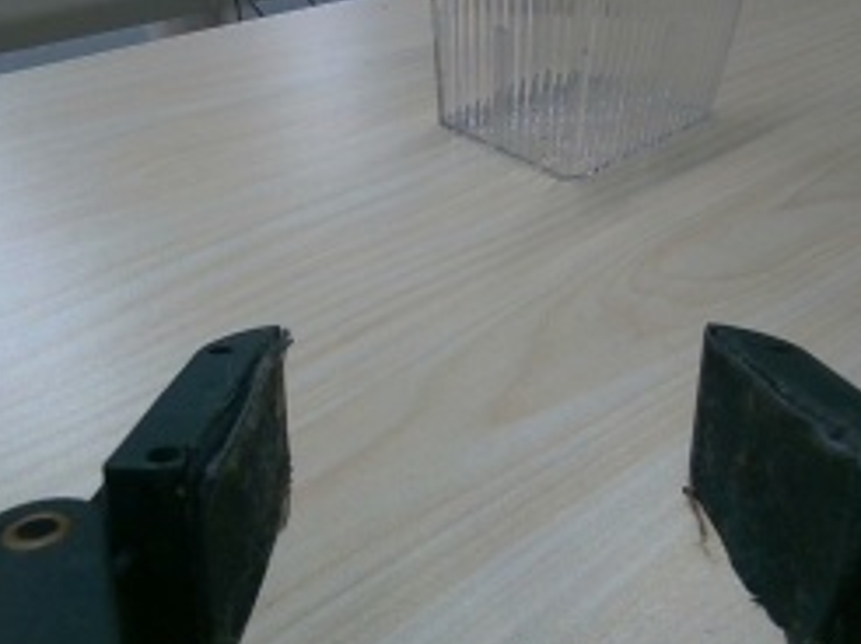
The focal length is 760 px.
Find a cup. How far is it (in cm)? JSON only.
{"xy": [586, 26], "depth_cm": 25.2}
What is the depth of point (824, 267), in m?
0.248
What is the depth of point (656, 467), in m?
0.181
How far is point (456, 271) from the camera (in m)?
0.248
